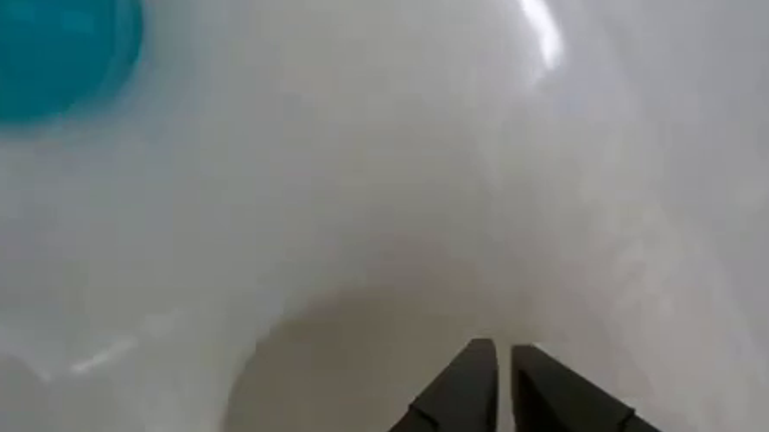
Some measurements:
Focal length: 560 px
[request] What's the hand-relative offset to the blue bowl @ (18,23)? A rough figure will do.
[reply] left: 8 inches; up: 3 inches; forward: 8 inches
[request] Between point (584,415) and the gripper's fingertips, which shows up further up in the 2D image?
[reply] the gripper's fingertips
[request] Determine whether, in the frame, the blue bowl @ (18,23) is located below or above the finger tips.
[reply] above
